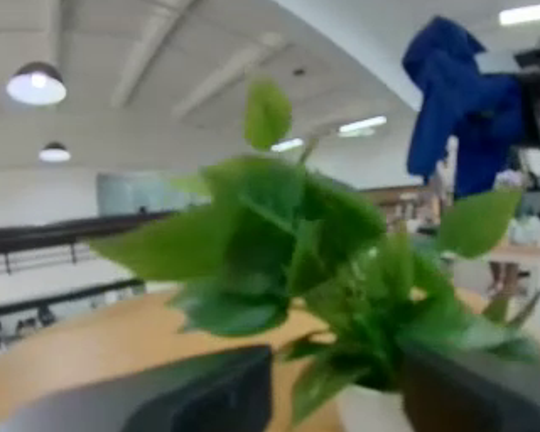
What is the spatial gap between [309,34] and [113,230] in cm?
158.9

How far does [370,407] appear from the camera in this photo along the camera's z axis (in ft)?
0.479

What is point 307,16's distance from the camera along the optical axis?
53.58 inches

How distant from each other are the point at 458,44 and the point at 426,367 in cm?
28.8

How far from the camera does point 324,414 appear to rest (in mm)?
237

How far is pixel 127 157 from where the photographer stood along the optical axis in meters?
4.557

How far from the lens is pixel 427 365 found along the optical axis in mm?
60

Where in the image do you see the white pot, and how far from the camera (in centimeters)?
(373, 422), 15.0 centimeters

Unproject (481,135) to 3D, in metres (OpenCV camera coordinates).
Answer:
(0.218, -0.089, 0.201)

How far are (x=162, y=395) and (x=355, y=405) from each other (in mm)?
166

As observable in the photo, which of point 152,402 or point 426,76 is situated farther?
point 426,76

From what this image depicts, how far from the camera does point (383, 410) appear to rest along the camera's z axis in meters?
0.141

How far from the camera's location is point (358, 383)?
6.31 inches

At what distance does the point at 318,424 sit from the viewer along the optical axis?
224mm

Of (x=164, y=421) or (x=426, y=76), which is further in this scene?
(x=426, y=76)

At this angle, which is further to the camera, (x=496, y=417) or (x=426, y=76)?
(x=426, y=76)

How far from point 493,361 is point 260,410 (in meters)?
0.079

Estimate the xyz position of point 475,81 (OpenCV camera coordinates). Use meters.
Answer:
(0.189, -0.134, 0.176)
